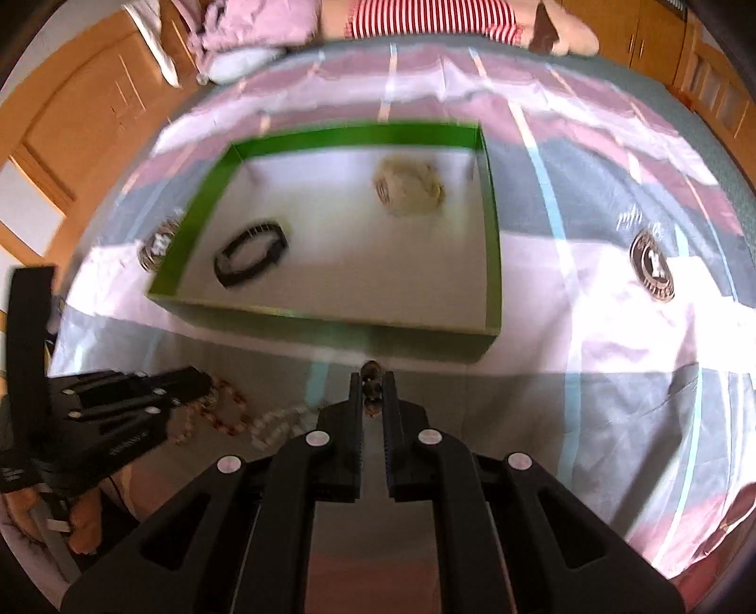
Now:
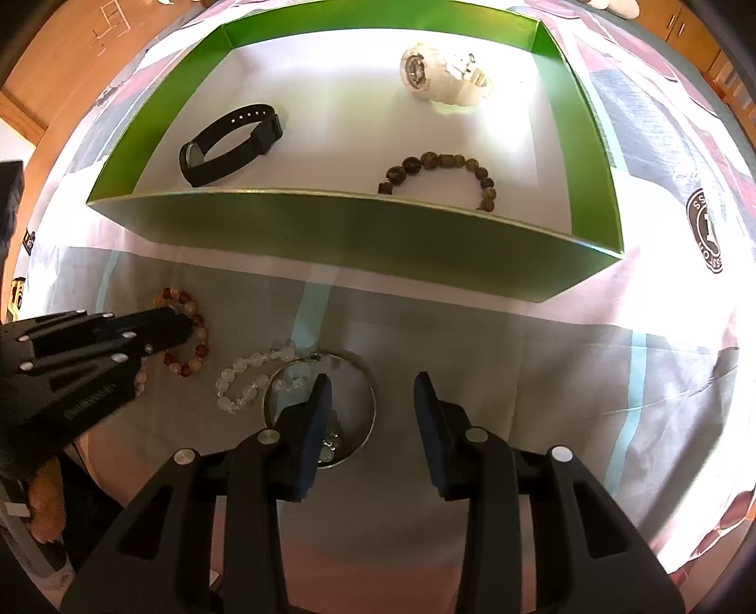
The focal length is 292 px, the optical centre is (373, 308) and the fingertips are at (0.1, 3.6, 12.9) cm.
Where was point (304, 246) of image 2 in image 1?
[309, 335]
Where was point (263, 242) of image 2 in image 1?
[280, 333]
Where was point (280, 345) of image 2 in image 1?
[296, 403]
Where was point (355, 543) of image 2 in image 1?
[350, 542]
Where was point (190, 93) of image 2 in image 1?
[213, 202]
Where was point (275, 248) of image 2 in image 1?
[289, 336]
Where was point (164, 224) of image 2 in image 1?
[206, 317]
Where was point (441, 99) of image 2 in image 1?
[402, 211]
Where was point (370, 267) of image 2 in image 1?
[356, 348]
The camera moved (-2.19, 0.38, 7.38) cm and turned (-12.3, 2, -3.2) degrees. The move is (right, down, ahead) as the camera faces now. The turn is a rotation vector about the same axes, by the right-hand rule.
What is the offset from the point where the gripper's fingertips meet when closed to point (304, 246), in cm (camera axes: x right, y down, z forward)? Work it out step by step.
Same point in image 1: (309, 335)
Lens distortion: too large to triangulate
Depth ~ 13.2 cm
Right of the camera = (x - centre x) * depth / focal length = (304 - 373) * 13.2 / 292 = -3.1 cm
Down from the camera = (y - centre y) * depth / focal length = (246 - 308) * 13.2 / 292 = -2.8 cm
Offset = (right, down, depth) - fingertips = (-3.1, -2.8, 13.2) - (0.1, 3.6, 12.9) = (-3.2, -6.4, 0.3) cm
Between the fingers? no
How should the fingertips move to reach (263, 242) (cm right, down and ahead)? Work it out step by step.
Same point in image 1: (280, 333)
Lens distortion: too large to triangulate
Depth ~ 13.7 cm
Right of the camera ~ -5.5 cm
Down from the camera ~ -3.3 cm
Offset = (right, down, depth) - fingertips = (-5.5, -3.3, 13.7) - (0.1, 3.6, 12.9) = (-5.6, -6.9, 0.8) cm
Between the fingers? no
